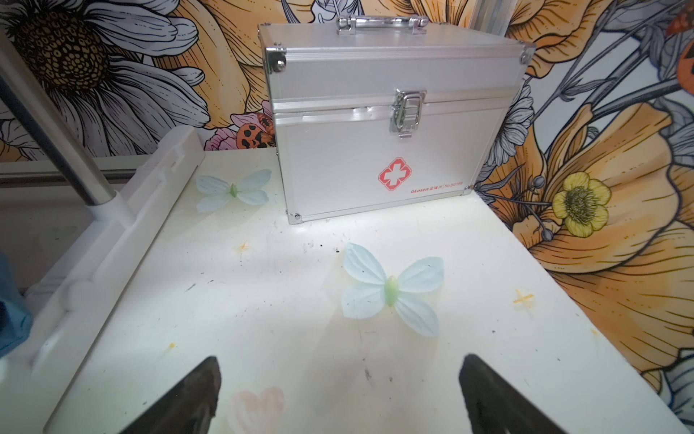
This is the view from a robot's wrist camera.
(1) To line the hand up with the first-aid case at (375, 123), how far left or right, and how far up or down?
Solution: right 3.2 cm and up 6.6 cm
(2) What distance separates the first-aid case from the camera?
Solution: 23.7 cm
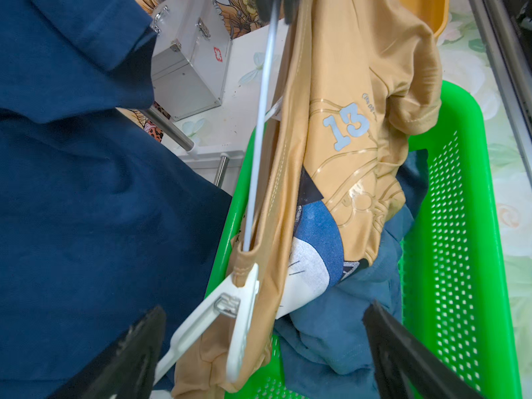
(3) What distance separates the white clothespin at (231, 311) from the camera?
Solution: 12.7 cm
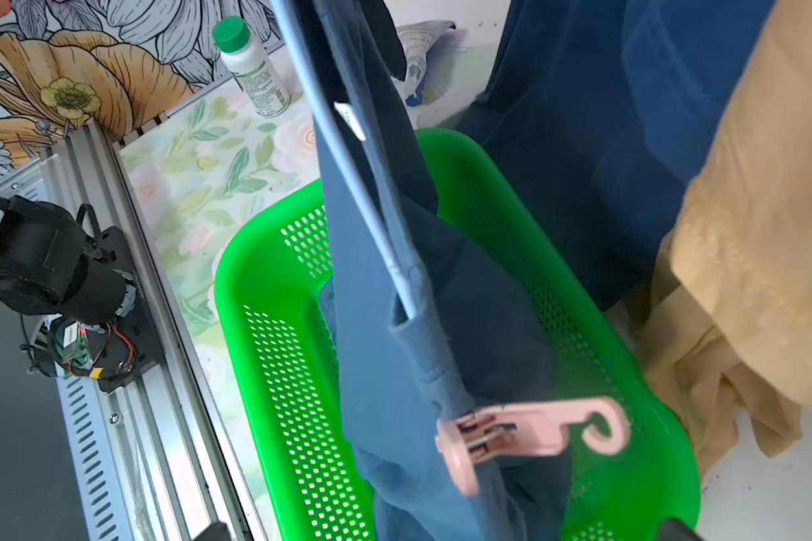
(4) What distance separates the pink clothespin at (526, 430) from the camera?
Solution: 13.1 cm
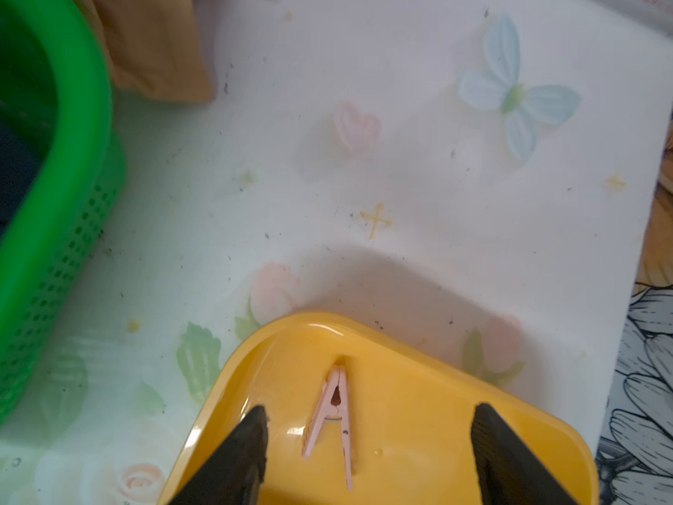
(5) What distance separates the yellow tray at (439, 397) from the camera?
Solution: 23.9 cm
